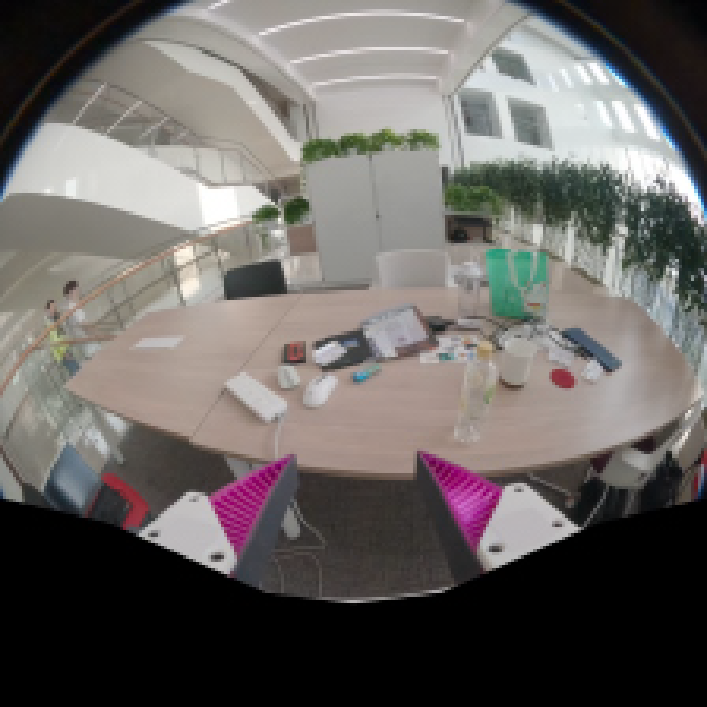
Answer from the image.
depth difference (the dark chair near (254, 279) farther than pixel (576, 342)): 108.3 cm
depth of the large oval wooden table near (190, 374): 89.0 cm
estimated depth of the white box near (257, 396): 70.2 cm
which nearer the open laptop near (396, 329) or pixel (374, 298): the open laptop near (396, 329)
